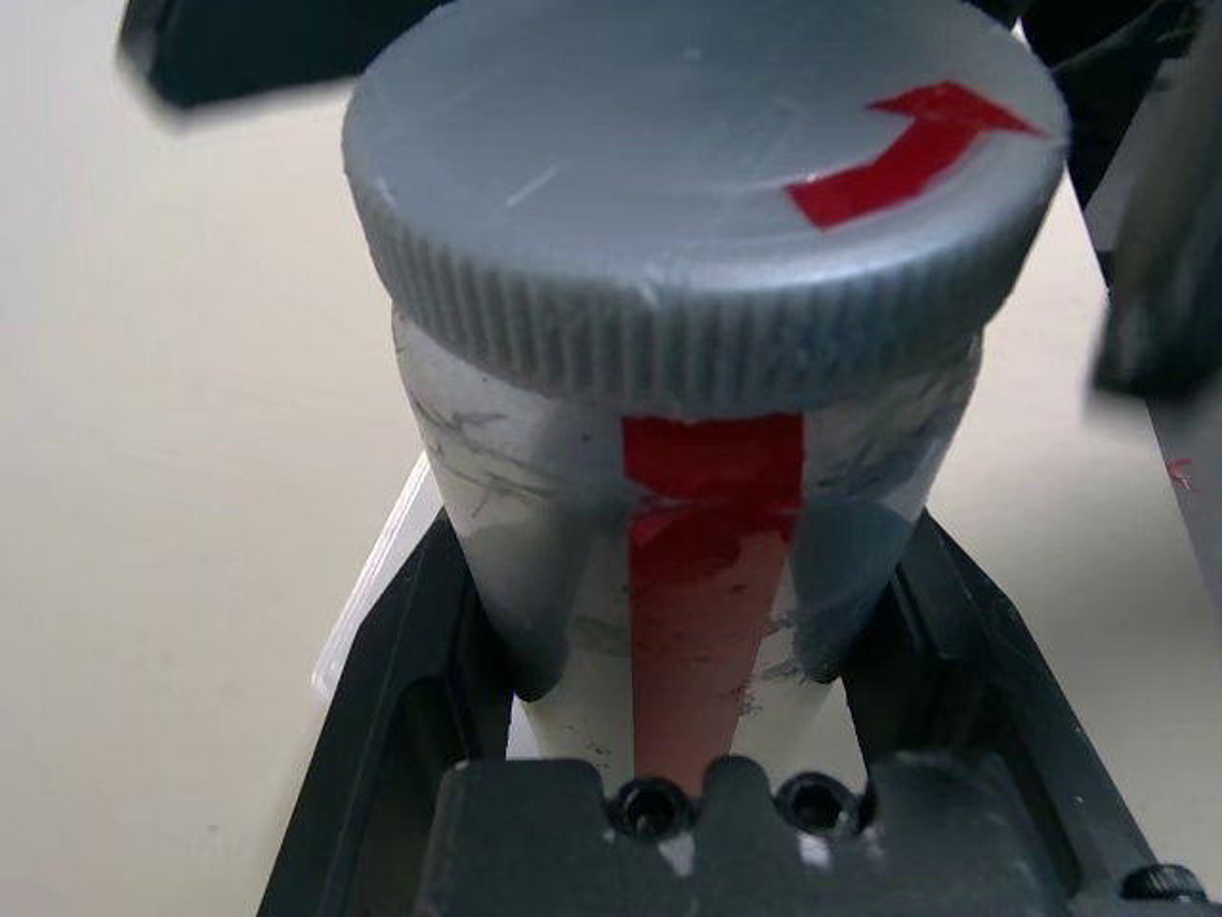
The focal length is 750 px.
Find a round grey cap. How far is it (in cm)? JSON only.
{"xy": [697, 209], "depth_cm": 4.9}
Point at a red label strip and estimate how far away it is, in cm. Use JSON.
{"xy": [711, 545], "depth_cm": 6.4}
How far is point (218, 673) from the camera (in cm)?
23.9
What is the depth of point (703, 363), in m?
0.05
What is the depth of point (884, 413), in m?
0.06
